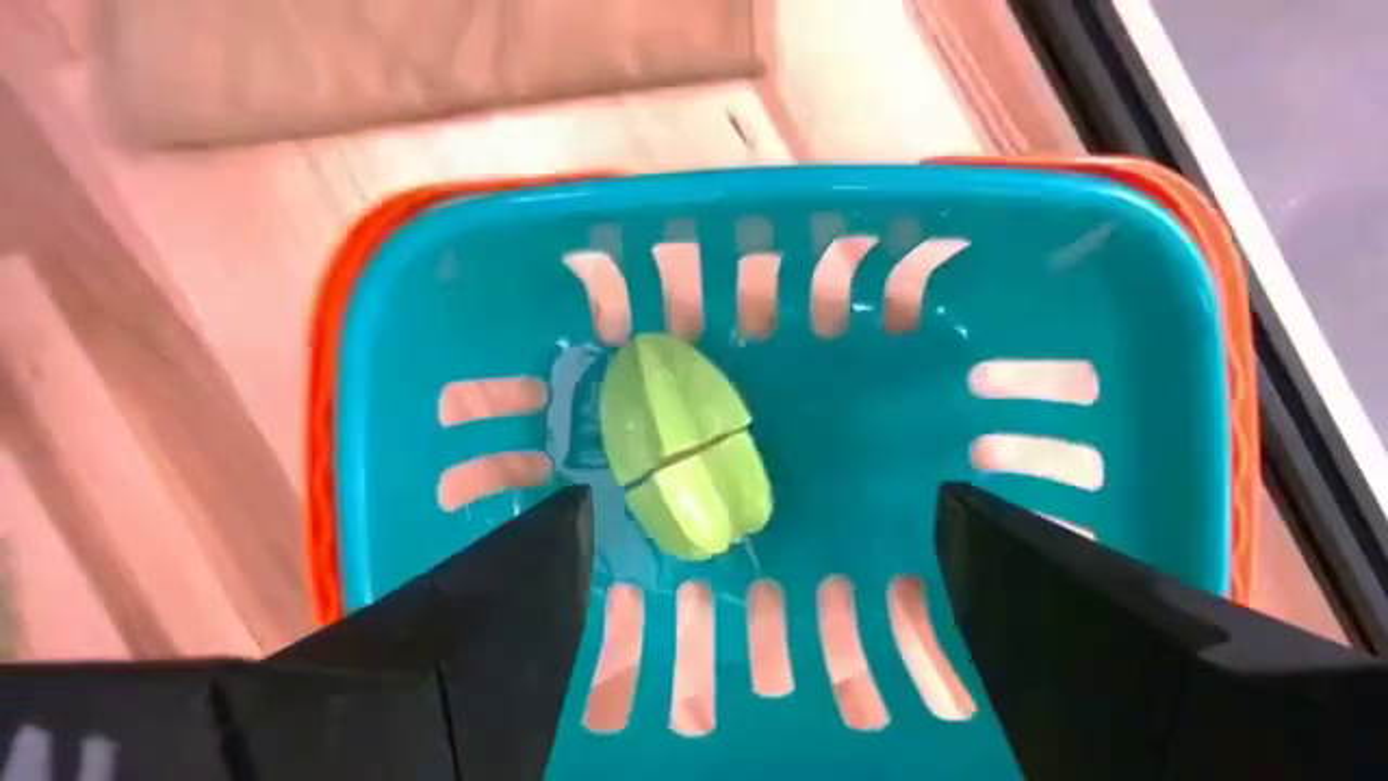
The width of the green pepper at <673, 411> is 0.048 m.
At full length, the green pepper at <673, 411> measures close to 0.072 m.
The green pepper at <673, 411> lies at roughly 0.217 m from the camera.
